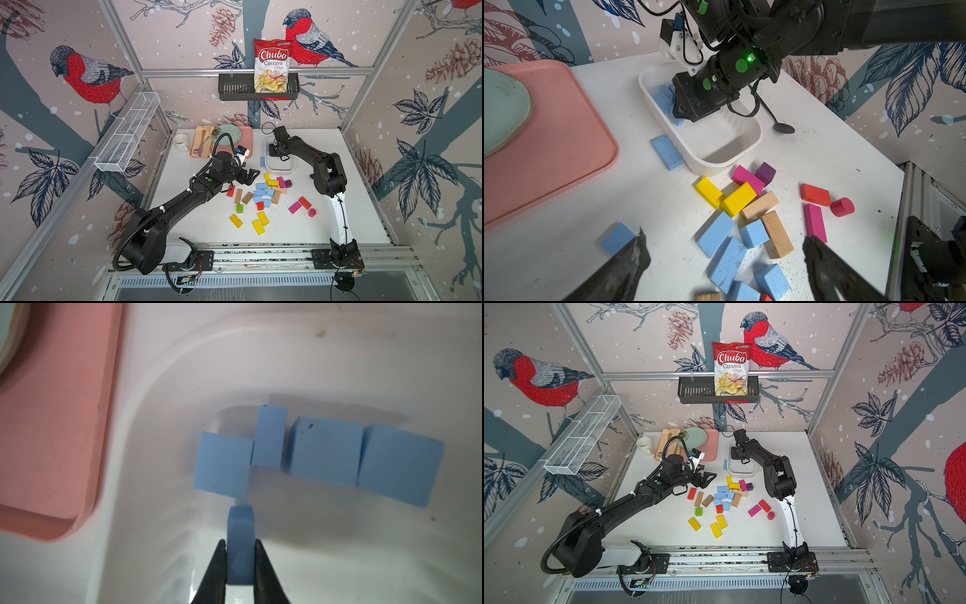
Check the distance from my fingertips to the narrow blue block at (241, 527). 17 millimeters
